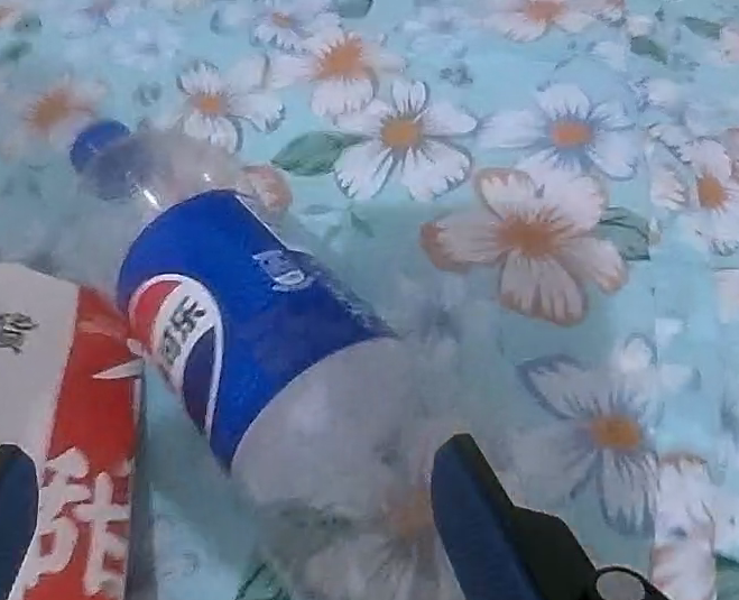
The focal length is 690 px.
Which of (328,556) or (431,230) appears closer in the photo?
(328,556)

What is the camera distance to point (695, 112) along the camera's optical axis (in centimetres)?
29.2

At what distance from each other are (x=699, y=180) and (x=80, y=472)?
10.22 inches

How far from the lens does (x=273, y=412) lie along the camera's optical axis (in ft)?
0.516

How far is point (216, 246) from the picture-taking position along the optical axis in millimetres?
179

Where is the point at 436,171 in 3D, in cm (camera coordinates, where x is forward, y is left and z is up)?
(27.2, -2.8, 5.1)

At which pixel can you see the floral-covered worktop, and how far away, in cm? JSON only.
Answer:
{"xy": [628, 167], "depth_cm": 26.6}

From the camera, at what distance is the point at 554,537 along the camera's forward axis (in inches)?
3.50

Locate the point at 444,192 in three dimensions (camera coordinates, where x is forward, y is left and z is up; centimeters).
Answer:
(26.5, -3.0, 4.1)

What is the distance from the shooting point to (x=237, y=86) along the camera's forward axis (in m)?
0.317

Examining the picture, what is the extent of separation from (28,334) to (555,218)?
0.194 meters

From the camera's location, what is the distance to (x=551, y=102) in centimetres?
28.9

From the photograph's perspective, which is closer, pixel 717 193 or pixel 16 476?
pixel 16 476

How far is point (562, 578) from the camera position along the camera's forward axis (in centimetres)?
8.1

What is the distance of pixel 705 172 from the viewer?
0.884 feet

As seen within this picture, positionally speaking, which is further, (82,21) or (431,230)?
(82,21)

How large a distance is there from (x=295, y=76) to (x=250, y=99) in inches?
0.98
